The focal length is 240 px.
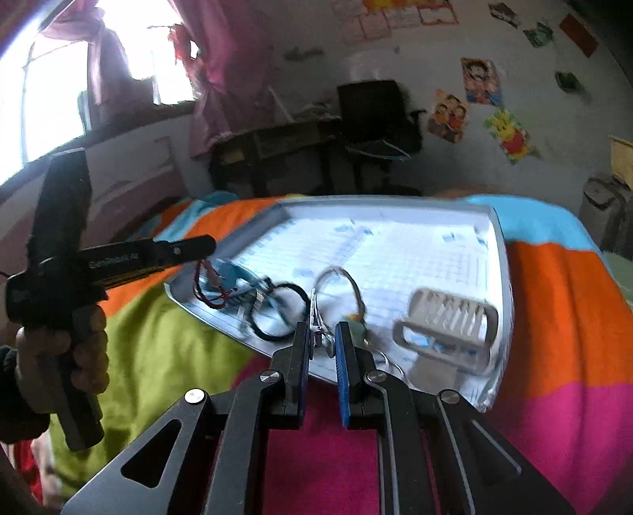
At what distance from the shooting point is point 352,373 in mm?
78

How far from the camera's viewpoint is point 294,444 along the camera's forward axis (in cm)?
12.2

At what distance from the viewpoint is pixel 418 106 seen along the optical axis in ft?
4.613

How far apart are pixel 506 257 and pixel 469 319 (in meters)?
0.098

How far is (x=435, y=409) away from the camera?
2.45 inches

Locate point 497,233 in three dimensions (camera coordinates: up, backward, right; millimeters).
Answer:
(34, -195, 181)

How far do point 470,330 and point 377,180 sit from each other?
2.011 meters

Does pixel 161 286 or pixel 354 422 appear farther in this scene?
pixel 161 286

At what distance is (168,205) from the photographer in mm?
987

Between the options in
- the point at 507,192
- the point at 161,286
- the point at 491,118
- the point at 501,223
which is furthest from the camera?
the point at 507,192

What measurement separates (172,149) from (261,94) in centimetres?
70.8

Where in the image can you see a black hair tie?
(277,315)

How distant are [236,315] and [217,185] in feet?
3.873

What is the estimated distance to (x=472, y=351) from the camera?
0.112 m

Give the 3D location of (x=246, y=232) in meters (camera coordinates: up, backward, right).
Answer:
(0.056, -0.377, -0.116)

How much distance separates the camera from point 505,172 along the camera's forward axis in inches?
51.44

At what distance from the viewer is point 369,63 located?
4.445 ft

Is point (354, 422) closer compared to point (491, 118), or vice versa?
point (354, 422)

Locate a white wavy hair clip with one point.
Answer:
(317, 317)
